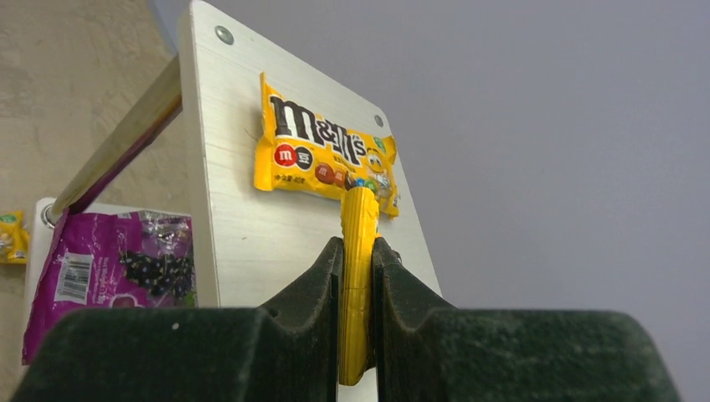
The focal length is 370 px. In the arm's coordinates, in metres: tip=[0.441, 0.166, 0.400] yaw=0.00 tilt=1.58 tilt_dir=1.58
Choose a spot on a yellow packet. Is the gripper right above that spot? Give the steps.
Yellow packet: at (13, 234)
Going straight down, the gripper lands at: (53, 390)
Error right in the picture ≈ -0.097 m
Error up in the picture ≈ 0.117 m
Picture right, in the arm's axes = (cos(yaw), sin(yaw)) = (cos(0.00), sin(0.00)) = (1.000, 0.000)
Picture up, in the arm's axes = (-sin(yaw), cos(yaw)) = (0.000, 1.000)
Move = error right × picture right + error up × picture up = -0.097 × (1.000, 0.000) + 0.117 × (0.000, 1.000) = (-0.097, 0.117) m
Target = tip + move = (0.441, 0.166) + (-0.097, 0.117) = (0.344, 0.283) m
Distance to move = √((-0.097)² + 0.117²) = 0.152 m
Lined up (within 0.02 m)? 0.152 ≥ 0.02, so no
